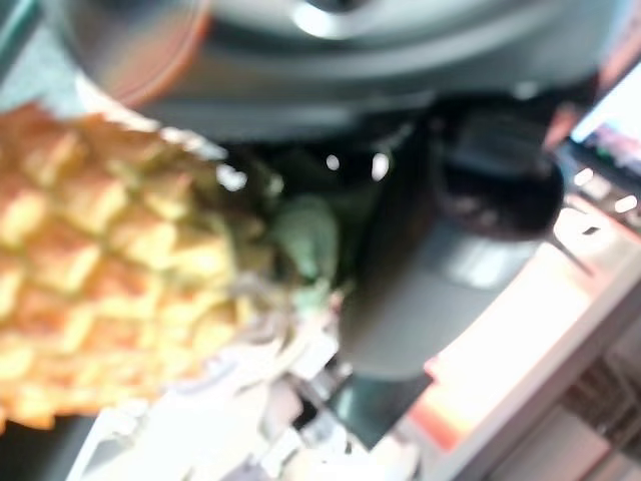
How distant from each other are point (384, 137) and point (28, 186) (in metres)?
0.097

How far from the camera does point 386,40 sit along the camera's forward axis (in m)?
0.051

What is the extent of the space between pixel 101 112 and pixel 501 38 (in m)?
0.111

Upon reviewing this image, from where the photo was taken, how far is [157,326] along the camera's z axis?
90mm

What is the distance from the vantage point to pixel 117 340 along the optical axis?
8.5 cm

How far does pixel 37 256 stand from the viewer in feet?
0.269

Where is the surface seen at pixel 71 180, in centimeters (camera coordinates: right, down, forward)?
(-7.5, -2.1, 8.6)

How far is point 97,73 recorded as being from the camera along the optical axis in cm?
5.1

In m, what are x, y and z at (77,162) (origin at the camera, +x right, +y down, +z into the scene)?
(-0.074, -0.026, 0.088)

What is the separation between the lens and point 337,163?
0.336 feet

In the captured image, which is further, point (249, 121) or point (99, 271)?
point (99, 271)

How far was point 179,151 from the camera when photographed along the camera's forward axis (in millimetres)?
97

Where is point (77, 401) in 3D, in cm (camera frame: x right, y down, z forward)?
(-7.6, 4.4, 9.0)

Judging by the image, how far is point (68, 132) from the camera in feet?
0.291

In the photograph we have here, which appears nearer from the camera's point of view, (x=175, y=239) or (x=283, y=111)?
(x=283, y=111)

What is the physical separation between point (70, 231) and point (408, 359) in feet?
0.344

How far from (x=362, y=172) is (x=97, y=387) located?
0.339 ft

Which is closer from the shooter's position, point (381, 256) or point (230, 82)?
point (230, 82)

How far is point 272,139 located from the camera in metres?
0.070

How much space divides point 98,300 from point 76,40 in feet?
0.207
